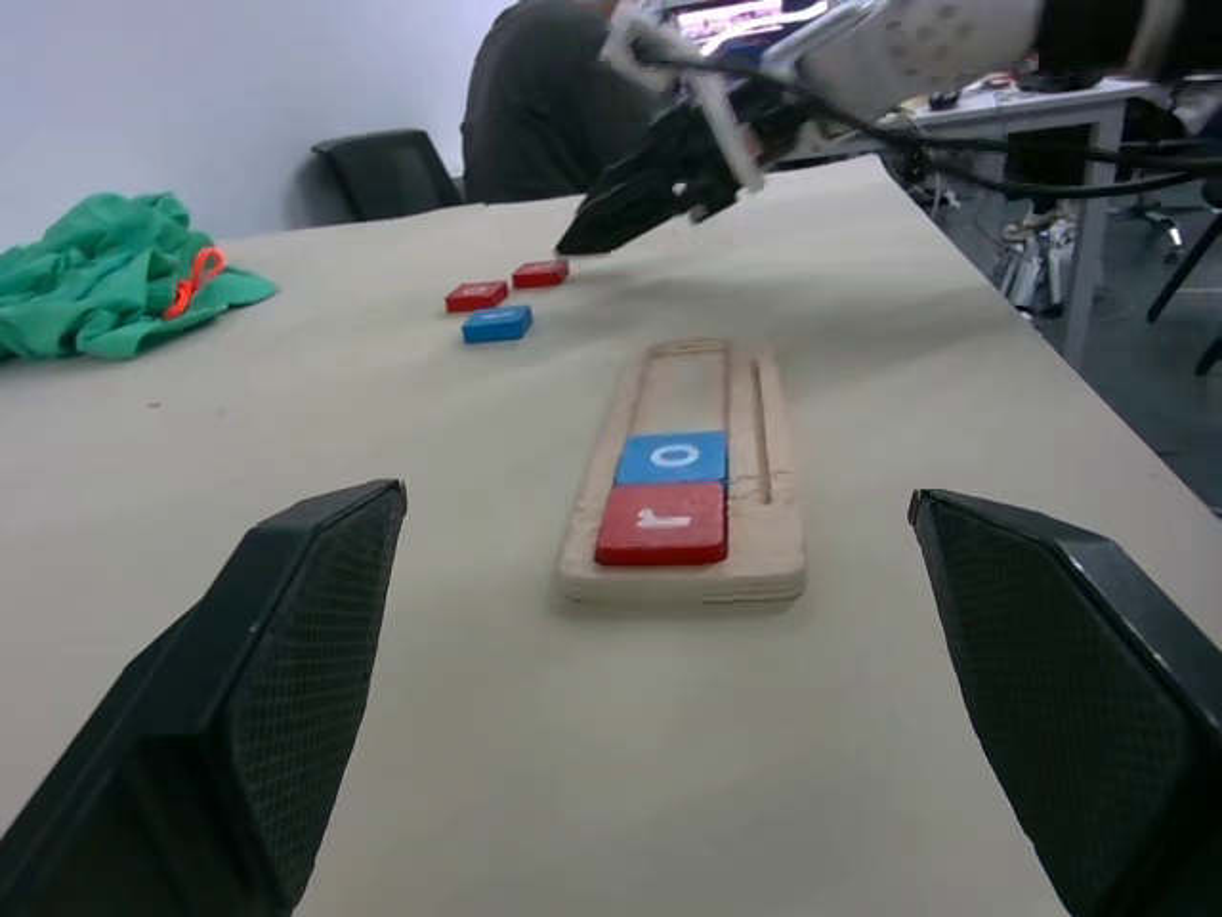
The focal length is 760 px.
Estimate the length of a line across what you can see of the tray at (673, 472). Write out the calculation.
Real span ≈ 5.8 cm
Opposite edges: (589, 472), (795, 472)
Span in the image = 795 − 589 = 206 px
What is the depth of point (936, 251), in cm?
37.6
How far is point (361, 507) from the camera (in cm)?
8.7
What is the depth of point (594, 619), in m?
0.17
